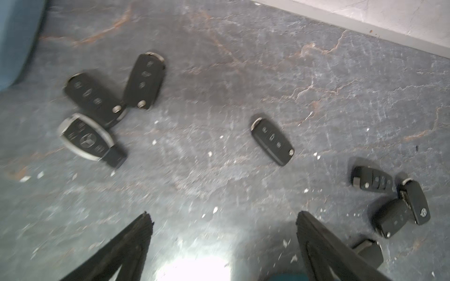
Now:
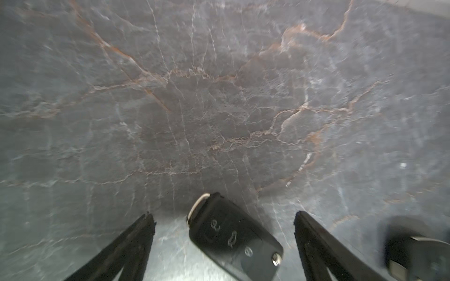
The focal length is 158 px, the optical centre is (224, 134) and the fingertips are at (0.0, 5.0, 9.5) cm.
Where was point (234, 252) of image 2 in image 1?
[272, 143]
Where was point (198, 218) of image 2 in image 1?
[256, 127]
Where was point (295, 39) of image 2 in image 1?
[308, 51]
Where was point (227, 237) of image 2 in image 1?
[269, 136]
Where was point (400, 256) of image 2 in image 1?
[357, 172]
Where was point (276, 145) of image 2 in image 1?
[294, 104]
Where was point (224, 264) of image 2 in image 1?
[266, 147]
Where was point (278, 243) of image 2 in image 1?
[292, 148]
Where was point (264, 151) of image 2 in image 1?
[287, 106]
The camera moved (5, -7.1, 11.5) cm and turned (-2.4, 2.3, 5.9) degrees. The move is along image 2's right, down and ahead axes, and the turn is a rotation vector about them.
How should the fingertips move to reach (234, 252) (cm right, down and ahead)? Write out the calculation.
In image 1: (272, 143)
Lens distortion: small
With the camera's turn undone = (272, 143) rotated by (2.4, -2.3, -5.9) degrees = (265, 132)
Parallax in y = 132 − 252 = -120 px
Pixels from centre = 132 − 134 = -2 px
Depth = (focal length × move down − pixels from centre × move ahead) / parallax = (158 × (-7.1) − (-2) × 11.5) / (-120) = (-1121.8 − (-23)) / (-120) = -1098.8 / (-120) = 9.2 cm
Right of the camera ≈ 0.6 cm
Down from the camera ≈ 6.4 cm
From the fingertips = (right, down, depth) − fingertips = (0.6, 6.4, 9.2) − (0.0, 5.0, 9.5) = (0.6, 1.4, -0.3) cm
Between the fingers? maybe
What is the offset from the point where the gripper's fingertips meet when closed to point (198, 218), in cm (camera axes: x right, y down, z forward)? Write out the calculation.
In image 1: (256, 127)
Lens distortion: small
With the camera's turn undone = (256, 127) rotated by (2.4, -2.3, -5.9) degrees = (248, 118)
Parallax in y = 118 − 218 = -100 px
Pixels from centre = 118 − 134 = -16 px
Depth = (focal length × move down − pixels from centre × move ahead) / parallax = (158 × (-7.1) − (-16) × 11.5) / (-100) = (-1121.8 − (-184)) / (-100) = -937.8 / (-100) = 9.4 cm
Right of the camera ≈ -1.6 cm
Down from the camera ≈ 4.7 cm
From the fingertips = (right, down, depth) − fingertips = (-1.6, 4.7, 9.4) − (0.0, 5.0, 9.5) = (-1.6, -0.3, -0.1) cm
Between the fingers? yes
